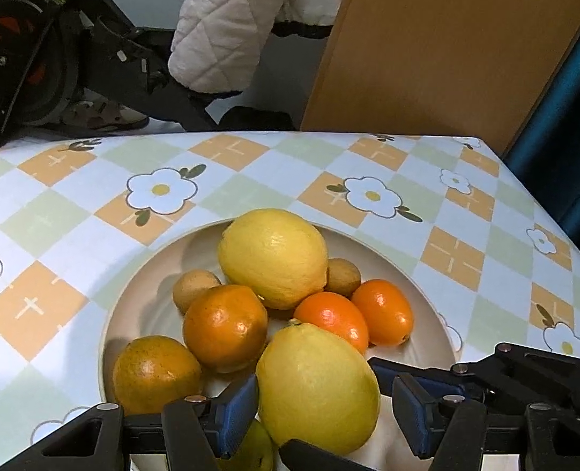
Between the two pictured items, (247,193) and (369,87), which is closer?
(247,193)

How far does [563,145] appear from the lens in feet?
1.564

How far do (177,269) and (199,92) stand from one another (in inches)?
22.17

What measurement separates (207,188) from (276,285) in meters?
0.137

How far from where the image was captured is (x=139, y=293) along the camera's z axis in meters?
0.209

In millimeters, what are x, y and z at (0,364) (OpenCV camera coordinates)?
(-167, 65, 175)

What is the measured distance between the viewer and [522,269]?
329 mm

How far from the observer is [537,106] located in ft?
1.598

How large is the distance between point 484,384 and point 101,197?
11.00 inches

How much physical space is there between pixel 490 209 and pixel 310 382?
0.333 meters

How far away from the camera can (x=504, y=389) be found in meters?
0.139

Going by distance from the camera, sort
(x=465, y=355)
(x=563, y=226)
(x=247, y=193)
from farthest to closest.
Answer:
1. (x=563, y=226)
2. (x=247, y=193)
3. (x=465, y=355)

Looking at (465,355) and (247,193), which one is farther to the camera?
(247,193)

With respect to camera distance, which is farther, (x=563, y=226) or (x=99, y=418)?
(x=563, y=226)

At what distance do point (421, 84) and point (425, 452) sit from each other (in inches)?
20.44

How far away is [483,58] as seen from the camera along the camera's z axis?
0.463 metres

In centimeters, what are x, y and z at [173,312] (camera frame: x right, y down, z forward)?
(-6.7, 4.3, 22.0)

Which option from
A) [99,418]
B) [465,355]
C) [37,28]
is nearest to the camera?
[99,418]

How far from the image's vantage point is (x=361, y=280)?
25.9 centimetres

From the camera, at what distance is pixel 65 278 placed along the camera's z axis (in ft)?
0.742

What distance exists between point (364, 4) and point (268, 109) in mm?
782

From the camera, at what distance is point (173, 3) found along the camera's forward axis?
101.8 cm

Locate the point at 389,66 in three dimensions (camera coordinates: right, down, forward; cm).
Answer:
(13.1, -23.5, 50.4)
